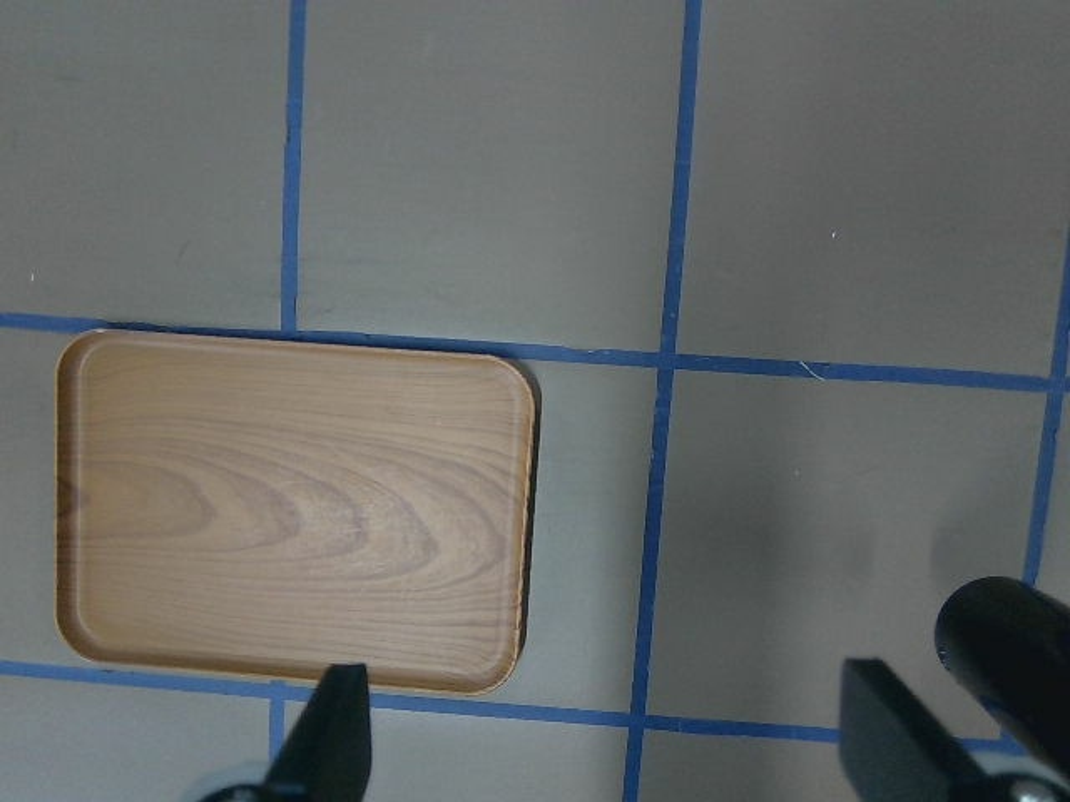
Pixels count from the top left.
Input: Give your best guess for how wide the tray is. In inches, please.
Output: about 12.3 inches
